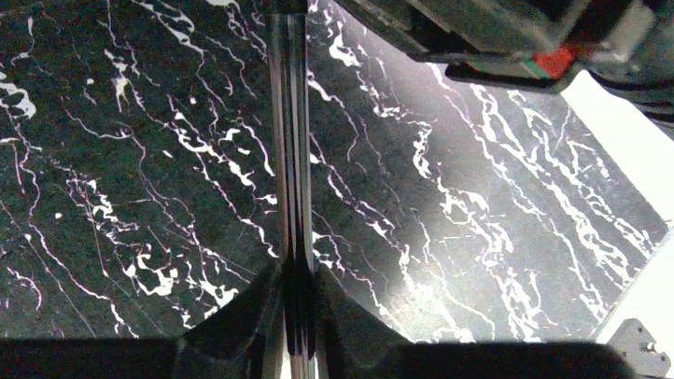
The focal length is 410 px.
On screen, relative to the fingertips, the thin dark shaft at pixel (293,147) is higher.
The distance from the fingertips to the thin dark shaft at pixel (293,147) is 2.4 inches.
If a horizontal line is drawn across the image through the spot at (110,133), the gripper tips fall below it.
